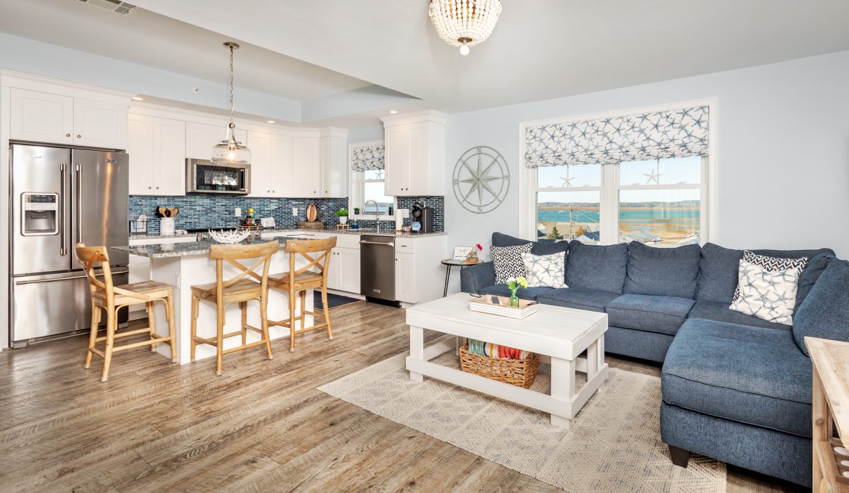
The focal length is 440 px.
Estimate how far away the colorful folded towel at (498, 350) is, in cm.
283.8
